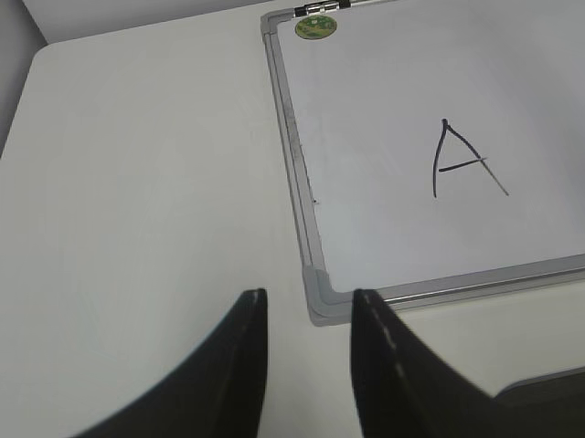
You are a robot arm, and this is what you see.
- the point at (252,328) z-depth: 3.7 in
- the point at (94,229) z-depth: 16.7 in
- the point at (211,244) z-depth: 15.7 in
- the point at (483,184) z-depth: 15.9 in
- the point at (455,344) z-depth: 12.8 in
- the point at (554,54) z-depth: 19.7 in
